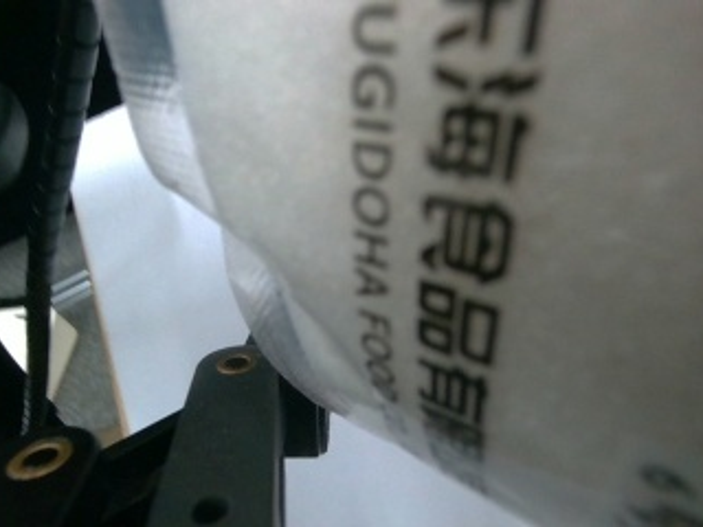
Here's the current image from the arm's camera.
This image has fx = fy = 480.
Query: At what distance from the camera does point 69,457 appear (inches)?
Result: 2.7 inches
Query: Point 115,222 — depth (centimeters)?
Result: 28.5 centimeters
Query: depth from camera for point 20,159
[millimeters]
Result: 220 millimeters
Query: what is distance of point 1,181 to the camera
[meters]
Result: 0.207 meters
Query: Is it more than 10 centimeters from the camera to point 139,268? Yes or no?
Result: yes
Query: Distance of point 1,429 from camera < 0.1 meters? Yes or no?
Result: no
